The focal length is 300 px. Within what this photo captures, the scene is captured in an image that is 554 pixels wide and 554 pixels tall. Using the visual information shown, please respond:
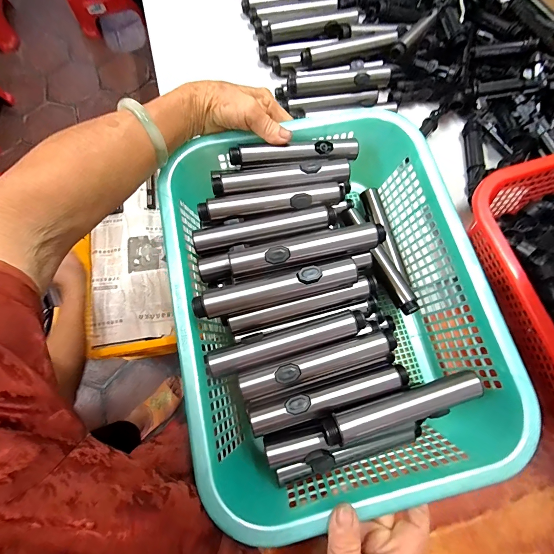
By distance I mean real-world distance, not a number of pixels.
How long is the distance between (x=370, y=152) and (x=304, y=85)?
0.497 feet

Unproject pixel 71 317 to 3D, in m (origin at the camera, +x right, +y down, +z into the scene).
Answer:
(-0.362, 0.072, 0.530)

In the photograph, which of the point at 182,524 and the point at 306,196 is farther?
the point at 306,196

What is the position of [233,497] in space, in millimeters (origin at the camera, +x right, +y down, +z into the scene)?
(-37, 192, 258)

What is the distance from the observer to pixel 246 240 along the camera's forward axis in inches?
12.37

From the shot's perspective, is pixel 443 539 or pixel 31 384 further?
pixel 443 539

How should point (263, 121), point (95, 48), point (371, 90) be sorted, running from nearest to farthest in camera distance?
point (263, 121), point (371, 90), point (95, 48)

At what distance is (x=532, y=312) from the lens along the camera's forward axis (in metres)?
0.30

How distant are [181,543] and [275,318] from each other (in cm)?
18.8

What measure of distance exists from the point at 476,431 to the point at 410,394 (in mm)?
87

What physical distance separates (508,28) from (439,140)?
18.8cm

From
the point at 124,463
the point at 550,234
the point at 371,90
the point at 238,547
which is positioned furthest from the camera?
the point at 371,90

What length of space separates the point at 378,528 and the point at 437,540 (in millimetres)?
144

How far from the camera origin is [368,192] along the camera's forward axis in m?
0.40

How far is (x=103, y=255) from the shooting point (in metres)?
0.90

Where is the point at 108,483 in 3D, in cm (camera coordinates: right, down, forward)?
(-10.7, 13.1, 19.0)

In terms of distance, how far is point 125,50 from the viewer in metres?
1.54

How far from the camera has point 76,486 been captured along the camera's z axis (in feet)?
0.57

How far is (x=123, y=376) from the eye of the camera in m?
1.01

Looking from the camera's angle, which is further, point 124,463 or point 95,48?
point 95,48

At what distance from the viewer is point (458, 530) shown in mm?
316

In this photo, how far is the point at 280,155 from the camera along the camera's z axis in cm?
34.0

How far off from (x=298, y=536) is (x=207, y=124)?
15.35 inches
